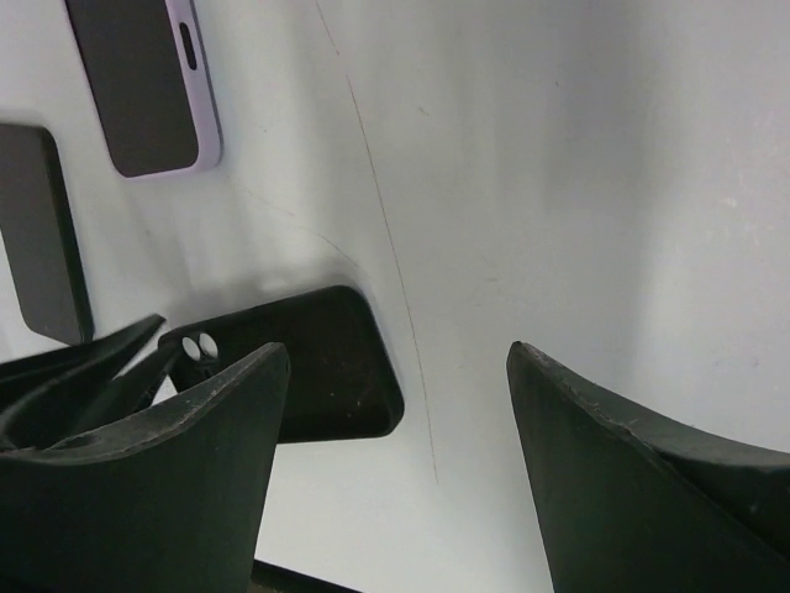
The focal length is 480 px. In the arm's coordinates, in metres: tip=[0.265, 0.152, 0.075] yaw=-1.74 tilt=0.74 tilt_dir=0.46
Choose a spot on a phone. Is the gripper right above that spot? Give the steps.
Phone: at (141, 48)
Going straight down, the gripper lands at: (463, 291)
Offset right in the image ≈ -0.157 m
Offset up in the image ≈ 0.102 m
Image right, in the arm's axes = (cos(yaw), sin(yaw)) = (cos(-1.74), sin(-1.74)) = (-0.168, -0.986)
Image up, in the arm's axes = (-sin(yaw), cos(yaw)) = (0.986, -0.168)
Move = offset right × image right + offset up × image up = -0.157 × (-0.168, -0.986) + 0.102 × (0.986, -0.168) = (0.127, 0.138) m
Goal = tip + move = (0.265, 0.152) + (0.127, 0.138) = (0.392, 0.290) m
Length of the move = √(0.127² + 0.138²) = 0.188 m
Lined up (within 0.02 m)? 0.188 ≥ 0.02, so no
